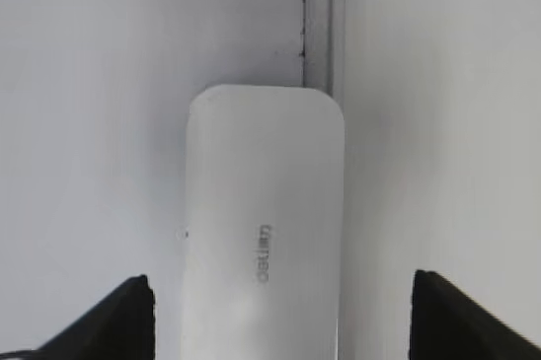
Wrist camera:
**Question:** Tell me the distance from the camera to the eraser at x=263, y=257. Tell me briefly.
**Answer:** It's roughly 19.6 centimeters from the lens.

**Question:** Compute the lateral displacement of the eraser at x=263, y=257 from the center of the fingertips. Tell me briefly.
**Answer:** That's 0.6 centimeters to the left.

